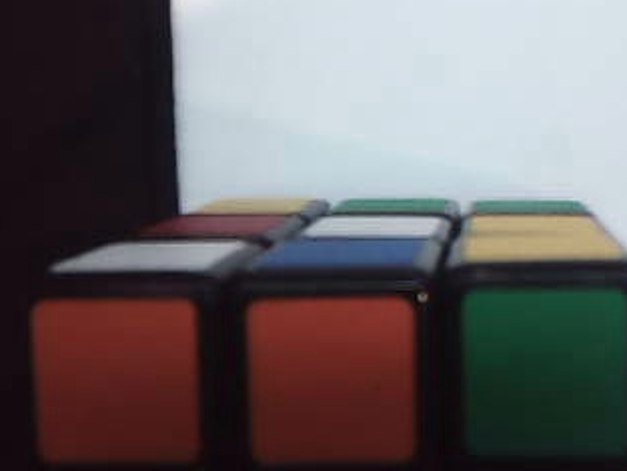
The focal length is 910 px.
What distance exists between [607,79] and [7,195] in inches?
3.62

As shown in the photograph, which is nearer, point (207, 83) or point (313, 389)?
point (313, 389)

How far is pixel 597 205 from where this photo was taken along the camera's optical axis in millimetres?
136

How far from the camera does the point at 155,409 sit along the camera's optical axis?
0.087 m

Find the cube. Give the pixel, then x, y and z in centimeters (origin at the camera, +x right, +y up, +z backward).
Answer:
[335,381], at (0.2, -1.3, -8.4)

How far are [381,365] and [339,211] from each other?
1.78 inches

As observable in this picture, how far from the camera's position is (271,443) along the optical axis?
0.086 m

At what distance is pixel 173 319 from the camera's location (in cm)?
8.5

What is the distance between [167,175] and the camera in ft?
0.466

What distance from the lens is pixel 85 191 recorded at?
14.4cm

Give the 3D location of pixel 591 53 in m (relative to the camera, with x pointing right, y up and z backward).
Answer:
(0.042, 0.027, -0.132)

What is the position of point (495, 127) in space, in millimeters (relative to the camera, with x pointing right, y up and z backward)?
(27, 16, -136)

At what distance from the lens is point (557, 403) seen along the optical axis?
0.081 metres

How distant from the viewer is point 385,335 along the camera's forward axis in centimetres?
8.3

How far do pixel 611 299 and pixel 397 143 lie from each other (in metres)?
0.064

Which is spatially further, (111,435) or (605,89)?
(605,89)

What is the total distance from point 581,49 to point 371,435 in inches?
2.94
